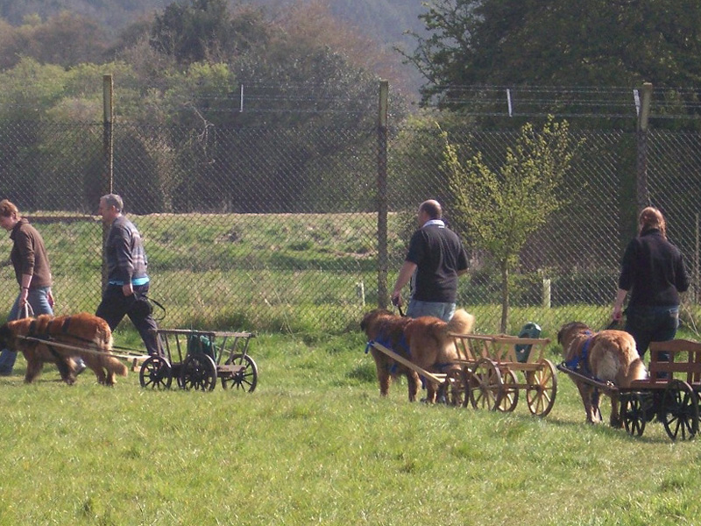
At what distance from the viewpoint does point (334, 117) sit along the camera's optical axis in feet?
220

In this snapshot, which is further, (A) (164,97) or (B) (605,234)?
(A) (164,97)

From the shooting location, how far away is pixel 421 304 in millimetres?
18955

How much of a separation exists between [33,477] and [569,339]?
733 cm

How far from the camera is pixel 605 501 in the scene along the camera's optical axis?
11308mm

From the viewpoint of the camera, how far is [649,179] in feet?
90.9

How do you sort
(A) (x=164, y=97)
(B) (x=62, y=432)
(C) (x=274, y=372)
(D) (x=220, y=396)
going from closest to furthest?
(B) (x=62, y=432) → (D) (x=220, y=396) → (C) (x=274, y=372) → (A) (x=164, y=97)

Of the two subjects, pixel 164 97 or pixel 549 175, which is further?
pixel 164 97

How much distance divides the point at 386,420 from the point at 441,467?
2224mm

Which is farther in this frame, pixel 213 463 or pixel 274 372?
pixel 274 372

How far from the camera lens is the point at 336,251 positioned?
31.2 m

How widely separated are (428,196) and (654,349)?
1061 centimetres

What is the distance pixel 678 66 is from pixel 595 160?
454 inches

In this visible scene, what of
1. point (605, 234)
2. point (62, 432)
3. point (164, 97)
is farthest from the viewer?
point (164, 97)

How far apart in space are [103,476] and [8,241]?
28.5 metres

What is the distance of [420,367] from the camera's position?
58.3 feet

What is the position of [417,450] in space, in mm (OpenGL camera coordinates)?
(419, -1169, -13017)

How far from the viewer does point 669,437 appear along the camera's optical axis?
15.2 m

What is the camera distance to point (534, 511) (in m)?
11.0

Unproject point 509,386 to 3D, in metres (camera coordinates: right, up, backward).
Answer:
(1.29, -1.00, -16.96)

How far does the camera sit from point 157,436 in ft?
44.6

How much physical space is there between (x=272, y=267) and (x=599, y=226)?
5.31 metres

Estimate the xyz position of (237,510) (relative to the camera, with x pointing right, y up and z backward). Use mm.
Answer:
(-585, -1275, -10733)
